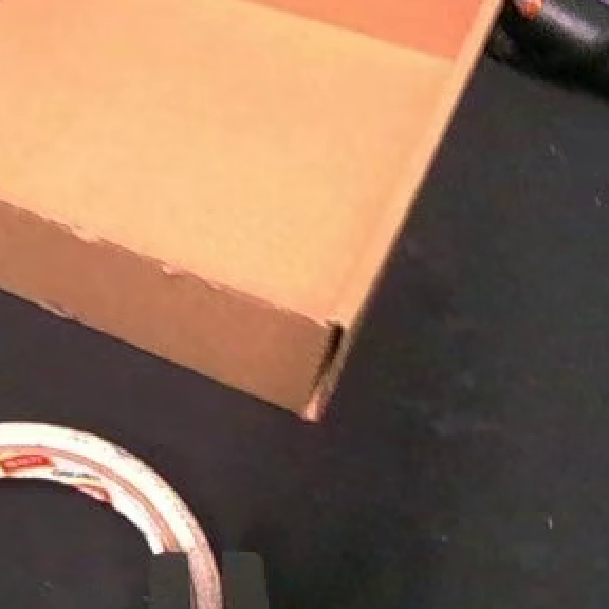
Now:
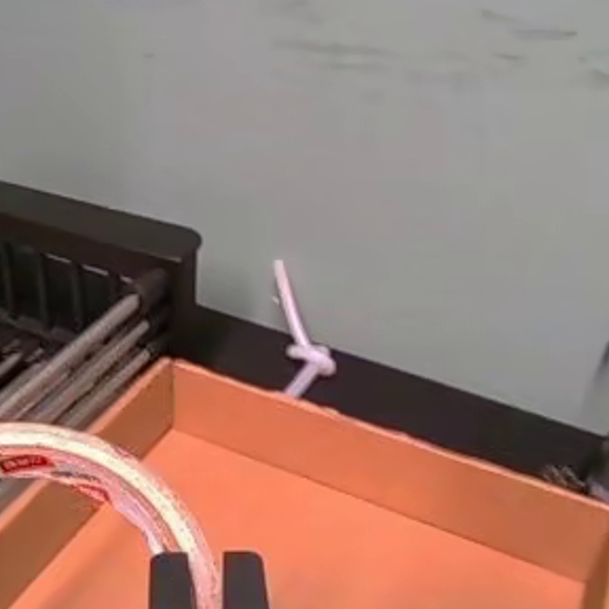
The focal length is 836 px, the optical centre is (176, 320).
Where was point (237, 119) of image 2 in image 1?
out of view
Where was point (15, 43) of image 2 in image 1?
out of view
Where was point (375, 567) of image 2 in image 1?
[262, 48]
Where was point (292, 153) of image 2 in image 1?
out of view
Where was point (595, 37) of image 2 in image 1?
out of view
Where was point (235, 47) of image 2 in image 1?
out of view
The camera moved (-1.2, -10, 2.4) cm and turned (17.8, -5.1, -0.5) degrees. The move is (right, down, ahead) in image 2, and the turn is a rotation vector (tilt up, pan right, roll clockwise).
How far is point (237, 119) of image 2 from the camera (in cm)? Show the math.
In image 1: out of view, so can't triangulate
Depth ≈ 44.4 cm
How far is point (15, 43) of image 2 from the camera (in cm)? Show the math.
In image 1: out of view, so can't triangulate
Depth ≈ 50.9 cm
